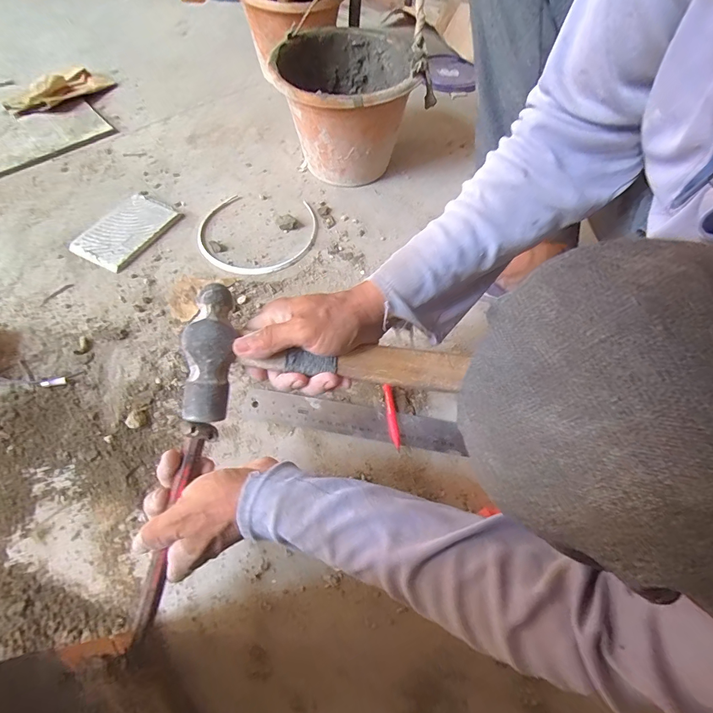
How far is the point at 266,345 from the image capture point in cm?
29.7

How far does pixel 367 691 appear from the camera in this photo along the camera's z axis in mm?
342

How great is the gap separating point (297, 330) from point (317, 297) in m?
0.037

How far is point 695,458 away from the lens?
9.5 centimetres

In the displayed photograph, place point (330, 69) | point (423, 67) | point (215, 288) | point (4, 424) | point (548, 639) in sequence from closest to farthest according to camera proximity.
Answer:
point (548, 639), point (215, 288), point (4, 424), point (423, 67), point (330, 69)

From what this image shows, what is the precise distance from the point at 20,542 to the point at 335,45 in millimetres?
838

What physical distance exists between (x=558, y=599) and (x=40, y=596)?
0.453m

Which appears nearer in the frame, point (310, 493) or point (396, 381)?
point (310, 493)

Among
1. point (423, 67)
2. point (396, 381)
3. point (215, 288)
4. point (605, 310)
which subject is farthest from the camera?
point (423, 67)

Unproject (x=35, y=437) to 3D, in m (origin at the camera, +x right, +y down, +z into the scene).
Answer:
(-0.372, 0.093, 0.436)

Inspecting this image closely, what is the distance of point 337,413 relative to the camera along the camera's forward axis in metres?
0.466

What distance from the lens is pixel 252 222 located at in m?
0.637

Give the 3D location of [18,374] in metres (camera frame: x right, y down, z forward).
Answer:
(-0.425, 0.022, 0.473)

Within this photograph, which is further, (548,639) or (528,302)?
(548,639)

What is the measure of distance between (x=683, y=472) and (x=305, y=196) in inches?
27.02

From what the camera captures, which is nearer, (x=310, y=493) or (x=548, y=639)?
(x=548, y=639)

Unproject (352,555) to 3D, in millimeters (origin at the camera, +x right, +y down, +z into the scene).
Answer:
(-2, 131, 247)

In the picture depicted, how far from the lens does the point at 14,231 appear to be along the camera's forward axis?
1.940 feet

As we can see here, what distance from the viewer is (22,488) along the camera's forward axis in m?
0.409

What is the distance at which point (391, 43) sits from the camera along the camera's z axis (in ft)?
2.092

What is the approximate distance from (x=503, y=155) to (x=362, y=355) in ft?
0.662

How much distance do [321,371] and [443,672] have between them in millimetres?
305

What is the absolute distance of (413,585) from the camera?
234 millimetres
